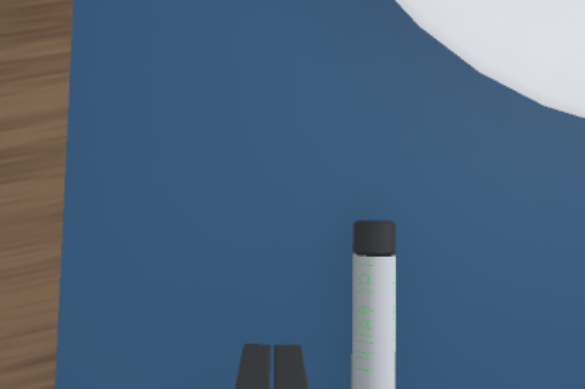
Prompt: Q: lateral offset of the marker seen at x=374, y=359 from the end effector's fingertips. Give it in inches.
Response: Right 1.0 in

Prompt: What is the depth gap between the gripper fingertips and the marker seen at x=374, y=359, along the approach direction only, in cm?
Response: 1.7 cm

